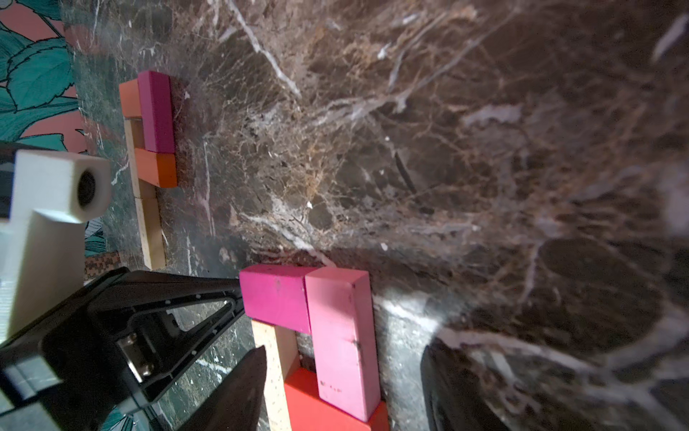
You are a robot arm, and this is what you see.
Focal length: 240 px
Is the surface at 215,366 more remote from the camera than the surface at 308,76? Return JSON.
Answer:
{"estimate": true}
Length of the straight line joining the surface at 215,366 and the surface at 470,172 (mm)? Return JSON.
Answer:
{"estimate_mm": 275}
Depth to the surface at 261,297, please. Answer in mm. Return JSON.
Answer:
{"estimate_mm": 143}
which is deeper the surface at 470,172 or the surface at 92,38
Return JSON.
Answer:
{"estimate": "surface at 92,38"}
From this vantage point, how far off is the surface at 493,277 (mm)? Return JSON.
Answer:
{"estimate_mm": 82}
